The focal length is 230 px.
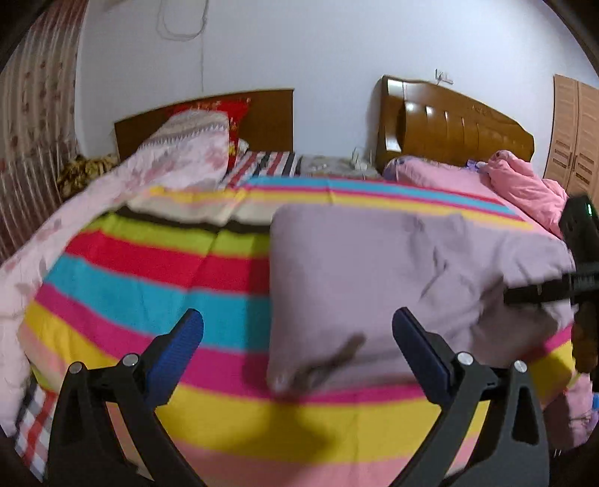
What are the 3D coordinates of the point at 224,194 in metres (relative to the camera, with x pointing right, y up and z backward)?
(-0.151, 0.109, -0.447)

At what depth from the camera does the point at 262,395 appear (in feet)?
0.484

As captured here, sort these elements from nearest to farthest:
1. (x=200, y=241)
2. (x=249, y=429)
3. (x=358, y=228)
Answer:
(x=249, y=429) → (x=358, y=228) → (x=200, y=241)

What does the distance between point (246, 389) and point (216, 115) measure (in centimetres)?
129.9

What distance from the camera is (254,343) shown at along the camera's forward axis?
0.186 meters

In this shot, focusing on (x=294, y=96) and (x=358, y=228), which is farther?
(x=294, y=96)

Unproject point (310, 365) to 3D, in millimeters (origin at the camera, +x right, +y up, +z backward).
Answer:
(7, -71, -129)

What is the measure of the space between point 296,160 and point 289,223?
130.8cm

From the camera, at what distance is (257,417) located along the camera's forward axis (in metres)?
0.133

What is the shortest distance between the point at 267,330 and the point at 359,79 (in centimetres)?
165.5

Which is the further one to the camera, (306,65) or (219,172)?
(306,65)

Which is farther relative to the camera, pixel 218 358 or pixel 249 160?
pixel 249 160

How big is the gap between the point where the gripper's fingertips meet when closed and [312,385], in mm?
55

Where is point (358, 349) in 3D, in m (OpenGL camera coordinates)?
(0.038, -0.064, -0.134)

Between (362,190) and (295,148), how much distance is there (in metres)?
1.189

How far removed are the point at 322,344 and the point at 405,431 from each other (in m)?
0.099

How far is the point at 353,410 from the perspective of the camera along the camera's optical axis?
137mm

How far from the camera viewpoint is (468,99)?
1.165 m

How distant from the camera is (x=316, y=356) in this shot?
129 millimetres

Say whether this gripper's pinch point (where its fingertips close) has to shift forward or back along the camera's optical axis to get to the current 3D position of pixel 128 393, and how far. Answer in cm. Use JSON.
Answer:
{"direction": "back", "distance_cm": 8.6}

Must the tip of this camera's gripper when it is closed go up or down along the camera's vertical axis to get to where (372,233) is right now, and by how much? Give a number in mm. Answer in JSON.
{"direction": "up", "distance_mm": 50}

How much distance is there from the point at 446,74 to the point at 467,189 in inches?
43.22

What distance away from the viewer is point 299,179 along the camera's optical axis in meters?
0.528

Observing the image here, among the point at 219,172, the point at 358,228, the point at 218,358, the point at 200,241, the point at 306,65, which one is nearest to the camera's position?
the point at 218,358

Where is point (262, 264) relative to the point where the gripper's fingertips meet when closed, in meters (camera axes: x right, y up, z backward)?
(-0.042, 0.015, -0.142)

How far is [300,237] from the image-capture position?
0.222 m

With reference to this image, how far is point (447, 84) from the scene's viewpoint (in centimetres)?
116.8
